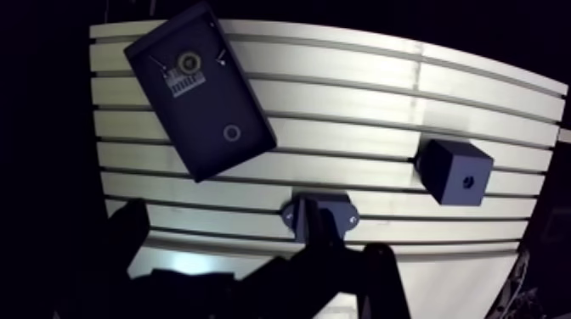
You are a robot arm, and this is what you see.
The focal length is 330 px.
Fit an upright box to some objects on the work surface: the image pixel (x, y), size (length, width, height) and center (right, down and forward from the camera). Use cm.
- black cube block: [455, 173]; [9.2, 7.8, 7.1]; [24.2, 1.2, 43.2] cm
- dark rectangular tray: [186, 68]; [21.2, 12.9, 3.1]; [-11.3, -8.3, 41.0] cm

